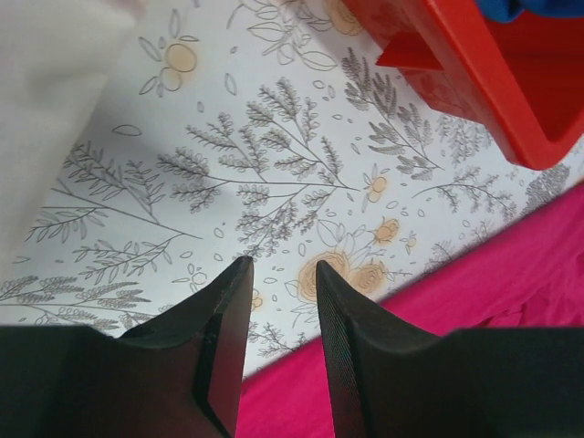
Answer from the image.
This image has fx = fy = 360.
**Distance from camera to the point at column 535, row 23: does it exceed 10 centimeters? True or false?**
True.

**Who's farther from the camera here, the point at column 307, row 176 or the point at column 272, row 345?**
The point at column 272, row 345.

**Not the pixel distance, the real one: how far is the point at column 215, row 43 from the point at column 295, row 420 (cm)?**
27.7 centimeters.

